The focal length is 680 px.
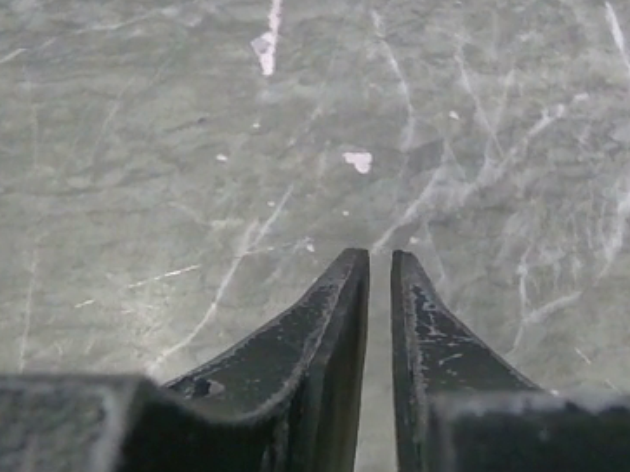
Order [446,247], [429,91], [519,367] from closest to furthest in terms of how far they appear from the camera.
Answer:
[519,367], [446,247], [429,91]

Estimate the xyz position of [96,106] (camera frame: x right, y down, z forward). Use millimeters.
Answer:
(-102, -61, 331)

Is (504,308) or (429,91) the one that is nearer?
(504,308)

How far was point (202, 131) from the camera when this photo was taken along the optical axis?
32.5cm

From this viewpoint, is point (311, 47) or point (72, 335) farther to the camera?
point (311, 47)

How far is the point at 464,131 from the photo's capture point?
322 mm

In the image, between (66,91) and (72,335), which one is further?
(66,91)

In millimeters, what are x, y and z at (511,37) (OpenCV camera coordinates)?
(103, -105, 343)

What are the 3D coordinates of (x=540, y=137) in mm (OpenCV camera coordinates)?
(110, -48, 320)

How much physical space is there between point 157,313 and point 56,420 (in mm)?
256

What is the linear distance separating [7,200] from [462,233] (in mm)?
200

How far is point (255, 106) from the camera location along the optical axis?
1.080 feet

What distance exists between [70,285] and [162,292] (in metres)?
0.04

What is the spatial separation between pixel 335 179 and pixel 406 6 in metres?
0.11

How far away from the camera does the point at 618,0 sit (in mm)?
352

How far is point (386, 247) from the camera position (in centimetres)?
30.0

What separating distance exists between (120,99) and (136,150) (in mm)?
29

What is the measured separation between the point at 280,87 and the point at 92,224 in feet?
0.35

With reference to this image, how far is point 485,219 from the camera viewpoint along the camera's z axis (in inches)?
11.98

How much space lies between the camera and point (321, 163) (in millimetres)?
317

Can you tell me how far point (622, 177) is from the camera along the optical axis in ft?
1.02

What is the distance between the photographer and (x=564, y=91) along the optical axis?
330 mm

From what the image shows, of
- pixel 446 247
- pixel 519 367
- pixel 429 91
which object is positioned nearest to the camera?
pixel 519 367
